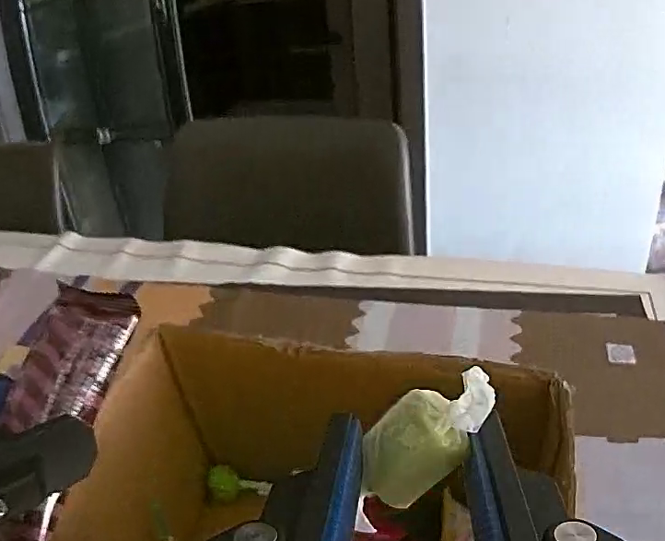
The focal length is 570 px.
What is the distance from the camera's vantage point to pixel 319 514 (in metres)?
0.084

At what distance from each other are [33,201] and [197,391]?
2.208ft

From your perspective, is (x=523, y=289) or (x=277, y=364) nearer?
(x=277, y=364)

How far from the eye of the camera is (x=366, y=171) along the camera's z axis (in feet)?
2.414

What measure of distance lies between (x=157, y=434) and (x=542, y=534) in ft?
0.960

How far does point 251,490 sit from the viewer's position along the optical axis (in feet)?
1.235

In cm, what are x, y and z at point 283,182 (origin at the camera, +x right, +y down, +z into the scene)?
(-6.9, -12.0, 77.0)

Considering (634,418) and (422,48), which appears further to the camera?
(422,48)

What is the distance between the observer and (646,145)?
3.848ft

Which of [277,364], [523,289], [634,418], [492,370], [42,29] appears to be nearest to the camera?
[492,370]

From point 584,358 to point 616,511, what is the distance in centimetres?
16.5

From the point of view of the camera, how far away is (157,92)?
64.94 inches

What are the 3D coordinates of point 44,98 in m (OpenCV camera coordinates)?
(-1.052, -0.608, 1.793)

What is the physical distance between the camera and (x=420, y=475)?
0.354 feet

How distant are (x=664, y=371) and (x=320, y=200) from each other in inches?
19.02

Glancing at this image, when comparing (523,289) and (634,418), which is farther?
(523,289)

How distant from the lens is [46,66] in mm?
1725

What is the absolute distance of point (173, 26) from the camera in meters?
1.479

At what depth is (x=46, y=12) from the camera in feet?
5.254

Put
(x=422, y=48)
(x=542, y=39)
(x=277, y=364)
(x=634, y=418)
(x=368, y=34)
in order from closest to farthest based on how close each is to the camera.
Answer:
1. (x=277, y=364)
2. (x=634, y=418)
3. (x=542, y=39)
4. (x=422, y=48)
5. (x=368, y=34)

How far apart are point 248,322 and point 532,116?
37.16 inches

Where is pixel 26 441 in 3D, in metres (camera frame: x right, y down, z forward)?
(-0.077, 0.041, 0.122)

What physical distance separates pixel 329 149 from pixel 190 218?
23.1 cm
